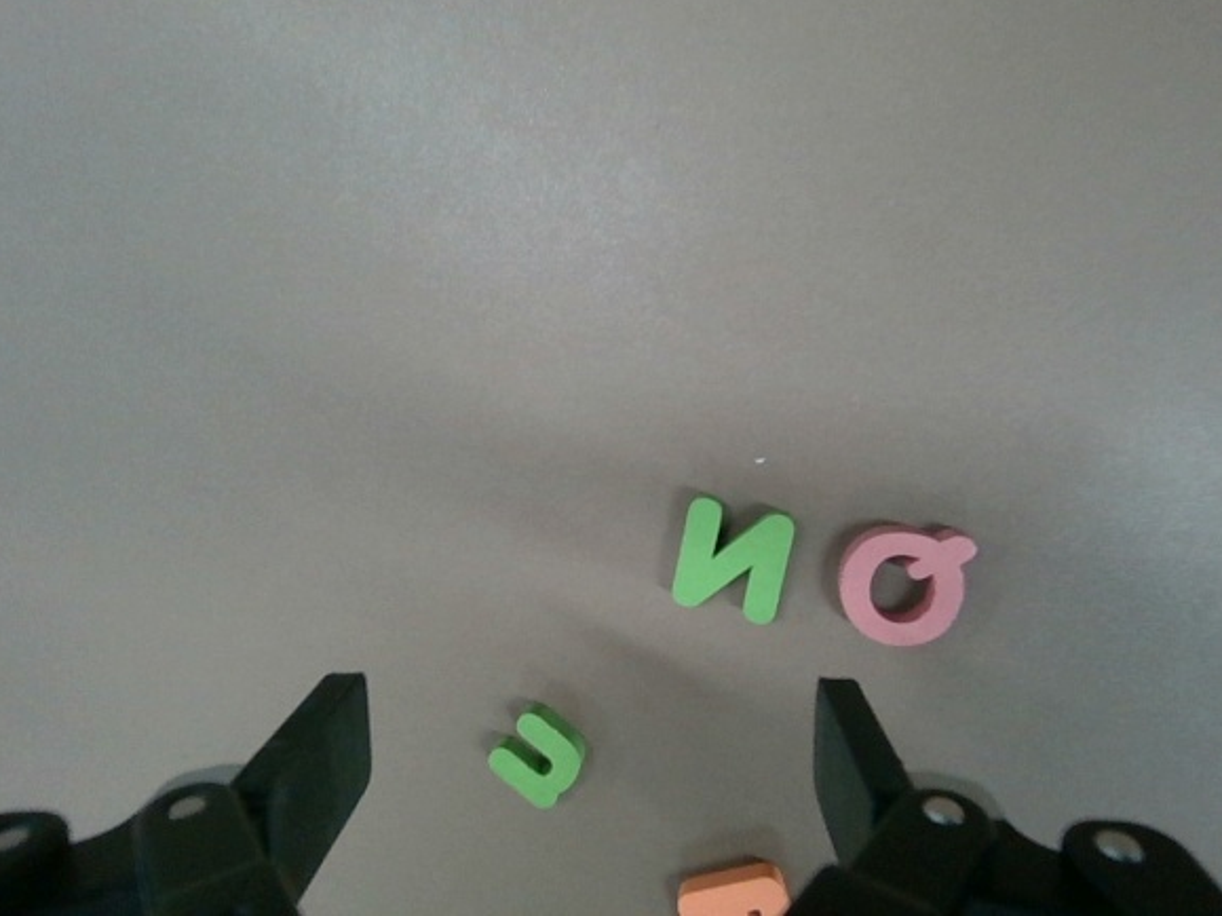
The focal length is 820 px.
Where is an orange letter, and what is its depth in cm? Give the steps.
Location: (735, 887)
Edge pixels: (678, 887), (788, 887)
Apparent size = 788 − 678 = 110 px
Real size ≈ 3.3 cm
Depth = focal length × real size / apparent size = 820 × 3.3 / 110 = 24.6 cm
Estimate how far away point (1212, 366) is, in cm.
21.6
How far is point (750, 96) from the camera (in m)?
0.223
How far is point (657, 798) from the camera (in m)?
0.247
